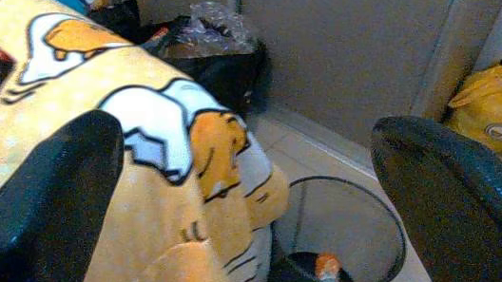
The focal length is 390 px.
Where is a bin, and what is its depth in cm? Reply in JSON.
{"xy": [336, 216], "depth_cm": 86.7}
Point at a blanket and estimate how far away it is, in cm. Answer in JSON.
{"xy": [175, 259], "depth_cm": 43.4}
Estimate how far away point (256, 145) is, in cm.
56.2
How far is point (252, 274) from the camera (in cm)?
63.5
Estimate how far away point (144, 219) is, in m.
0.393
